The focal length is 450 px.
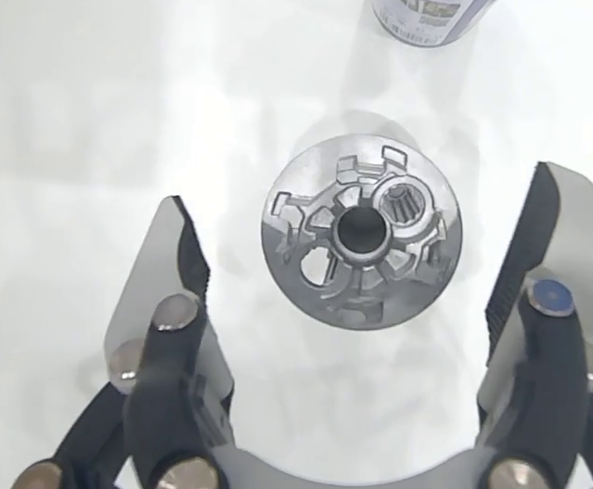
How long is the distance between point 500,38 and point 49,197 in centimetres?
19.4

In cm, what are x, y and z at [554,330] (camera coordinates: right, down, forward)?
(4.2, 1.5, 7.1)

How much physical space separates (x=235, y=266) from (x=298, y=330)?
0.123 feet

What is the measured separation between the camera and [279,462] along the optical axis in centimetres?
21.9

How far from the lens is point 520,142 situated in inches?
6.23

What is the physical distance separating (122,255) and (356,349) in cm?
10.6

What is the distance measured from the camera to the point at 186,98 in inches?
7.15

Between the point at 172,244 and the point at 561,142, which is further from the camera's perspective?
the point at 561,142

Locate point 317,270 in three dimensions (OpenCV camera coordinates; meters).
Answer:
(0.005, 0.007, 0.111)

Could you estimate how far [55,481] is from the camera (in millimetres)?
85

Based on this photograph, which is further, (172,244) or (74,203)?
(74,203)

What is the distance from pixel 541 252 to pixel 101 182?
0.572 ft

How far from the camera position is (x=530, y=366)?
0.224ft

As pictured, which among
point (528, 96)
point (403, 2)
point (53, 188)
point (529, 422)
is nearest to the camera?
point (529, 422)

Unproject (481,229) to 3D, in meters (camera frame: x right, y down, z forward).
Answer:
(0.072, -0.003, 0.171)

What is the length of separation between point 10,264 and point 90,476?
0.16 metres

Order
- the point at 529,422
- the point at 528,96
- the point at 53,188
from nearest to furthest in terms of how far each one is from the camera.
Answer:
1. the point at 529,422
2. the point at 528,96
3. the point at 53,188

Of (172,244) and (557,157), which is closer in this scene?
(172,244)

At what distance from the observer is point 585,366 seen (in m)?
0.07

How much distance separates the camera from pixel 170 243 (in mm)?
110

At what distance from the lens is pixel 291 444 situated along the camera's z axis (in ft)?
0.71

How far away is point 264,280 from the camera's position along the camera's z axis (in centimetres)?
19.7

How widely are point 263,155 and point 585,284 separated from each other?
131 mm
